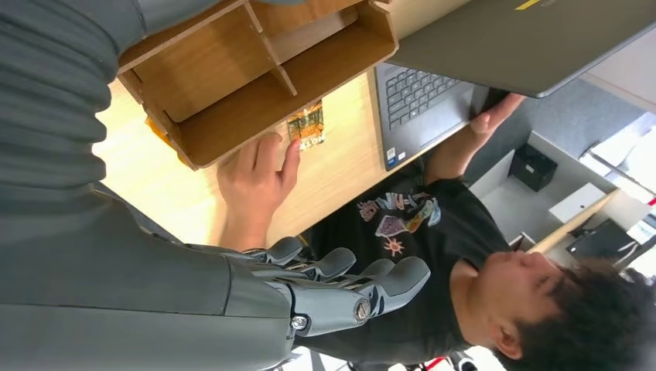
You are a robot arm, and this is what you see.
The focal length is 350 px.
(1) Identify whichever of the surface at [298, 68] and the surface at [248, 240] lies farther from the camera. Tell me briefly.
Solution: The surface at [248, 240] is deeper.
(2) Need depth of the surface at [472, 256] from the camera. Report lengths in cm. No need to be exact. Tell me briefly.
Solution: Around 66 cm.
(3) How far from the camera would you say the surface at [352, 335] is? Report lengths in cm. No need to be exact. Tell me briefly.
Solution: Around 58 cm.
(4) Relative to the camera, is the surface at [243, 205] nearer than the surface at [333, 45]? True or false?
Solution: false
(5) I need the actual distance from the surface at [333, 45] to the surface at [472, 256], not the on-screen one. Report lengths in cm. No need to be exact. Tell me briefly.
Solution: About 50 cm apart.
(6) Estimate the distance between the camera and the surface at [189, 103]. Report lengths in cm. No need to be exact. Tell me briefly.
Solution: Close to 32 cm.
